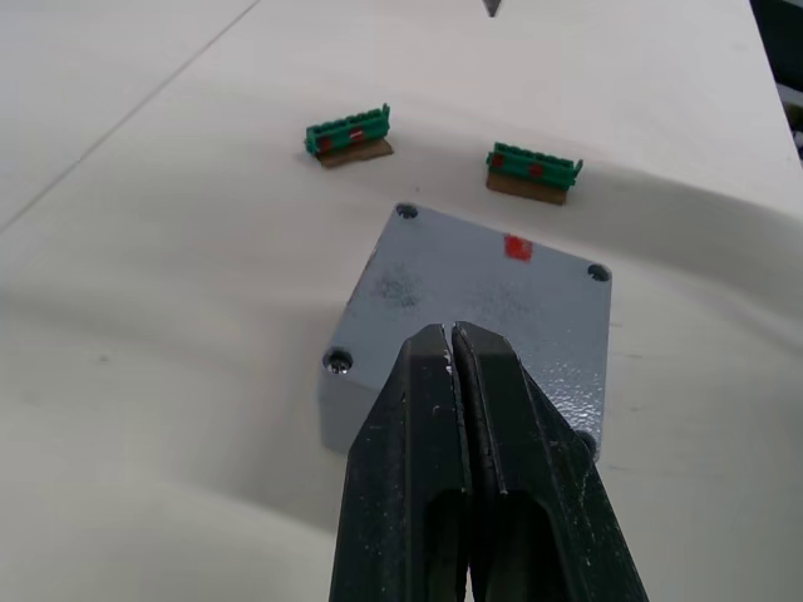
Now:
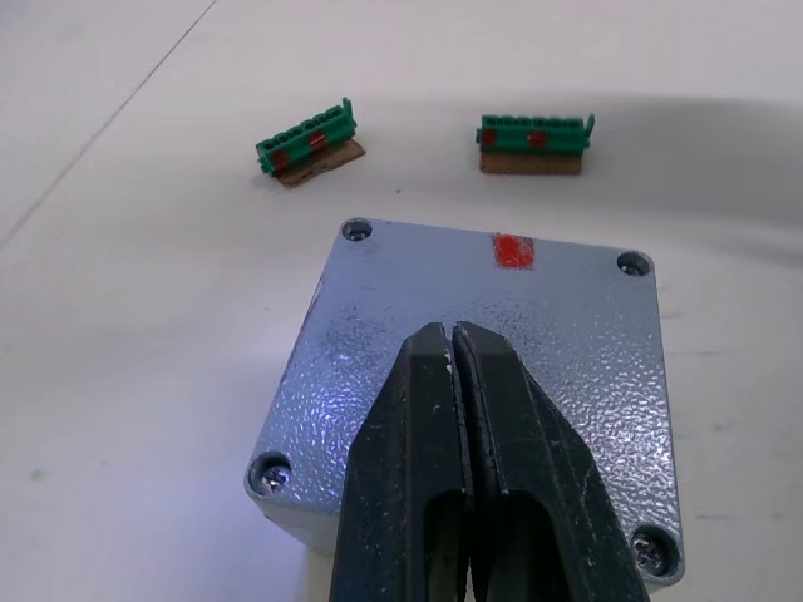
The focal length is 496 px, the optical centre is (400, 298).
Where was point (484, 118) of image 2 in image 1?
[497, 144]
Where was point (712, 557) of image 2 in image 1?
[614, 490]
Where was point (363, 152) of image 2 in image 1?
[391, 151]
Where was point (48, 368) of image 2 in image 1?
[117, 277]
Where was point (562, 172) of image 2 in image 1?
[550, 200]
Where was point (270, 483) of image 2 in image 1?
[333, 369]
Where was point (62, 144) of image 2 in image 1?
[127, 91]
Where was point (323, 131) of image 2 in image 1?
[362, 127]
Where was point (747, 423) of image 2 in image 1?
[655, 408]
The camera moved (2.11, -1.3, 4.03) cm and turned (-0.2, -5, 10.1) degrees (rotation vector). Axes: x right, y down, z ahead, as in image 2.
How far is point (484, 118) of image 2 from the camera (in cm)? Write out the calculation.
In image 1: (497, 144)
Lens distortion: small
Corrected for the turn = (497, 144) rotated by (0.2, 5, -10.1) degrees = (513, 120)
Parallax in x = 513 − 484 = 29 px
Pixels from centre = 513 − 400 = 113 px
Depth = (focal length × move right − pixels from centre × move ahead) ÷ parallax = (496 × 2.11 − 113 × 4.03) ÷ 29 = (1046.56 − 455.39) ÷ 29 = 591.17 ÷ 29 = 20.4 cm
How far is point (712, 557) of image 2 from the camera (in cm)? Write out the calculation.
In image 1: (614, 490)
Lens distortion: small
Corrected for the turn = (614, 490) rotated by (0.2, 5, -10.1) degrees = (699, 451)
Parallax in y = 451 − 557 = -106 px
Pixels from centre = 451 − 298 = 153 px
Depth = (focal length × move down − pixels from centre × move ahead) ÷ parallax = (496 × (-1.3) − 153 × 4.03) ÷ (-106) = (-644.8 − 616.59) ÷ (-106) = -1261.39 ÷ (-106) = 11.9 cm
